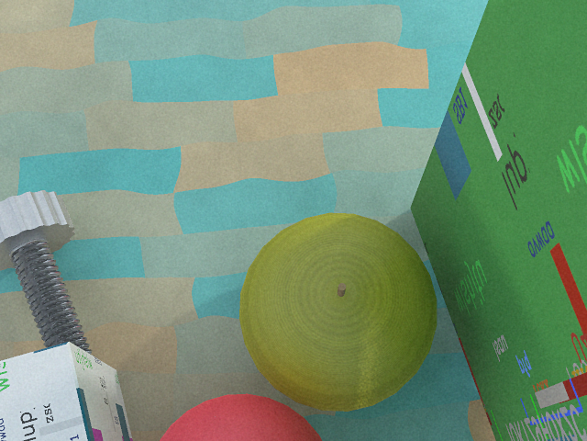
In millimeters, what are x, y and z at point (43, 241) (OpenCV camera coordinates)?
(-97, 8, 360)

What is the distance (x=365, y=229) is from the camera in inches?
12.73

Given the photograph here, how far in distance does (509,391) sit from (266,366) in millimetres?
83

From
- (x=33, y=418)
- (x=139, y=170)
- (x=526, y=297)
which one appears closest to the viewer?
(x=526, y=297)

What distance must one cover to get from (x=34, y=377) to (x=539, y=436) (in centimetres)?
16.0

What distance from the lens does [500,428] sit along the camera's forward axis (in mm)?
344

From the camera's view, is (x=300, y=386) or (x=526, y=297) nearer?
(x=526, y=297)

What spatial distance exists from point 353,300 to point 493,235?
0.182 ft

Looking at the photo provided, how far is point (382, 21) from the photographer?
1.338 feet

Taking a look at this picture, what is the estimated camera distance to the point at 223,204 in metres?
0.386

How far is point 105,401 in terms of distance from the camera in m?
0.327

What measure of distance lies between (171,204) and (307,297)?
0.101 metres

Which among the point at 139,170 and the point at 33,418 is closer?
the point at 33,418

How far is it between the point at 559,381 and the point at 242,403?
0.109 meters

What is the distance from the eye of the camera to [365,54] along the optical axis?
404 mm

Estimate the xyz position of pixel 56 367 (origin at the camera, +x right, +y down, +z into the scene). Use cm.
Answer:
(-7.4, 4.6, 29.0)

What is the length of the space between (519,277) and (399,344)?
62 millimetres

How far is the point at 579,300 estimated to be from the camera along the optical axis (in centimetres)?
22.1

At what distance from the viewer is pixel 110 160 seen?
0.392 metres

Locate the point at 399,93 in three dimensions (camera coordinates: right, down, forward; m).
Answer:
(0.045, -0.054, 0.398)

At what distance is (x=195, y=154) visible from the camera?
0.392 m

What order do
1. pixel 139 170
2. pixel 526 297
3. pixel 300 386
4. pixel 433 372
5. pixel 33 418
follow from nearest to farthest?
pixel 526 297, pixel 33 418, pixel 300 386, pixel 433 372, pixel 139 170
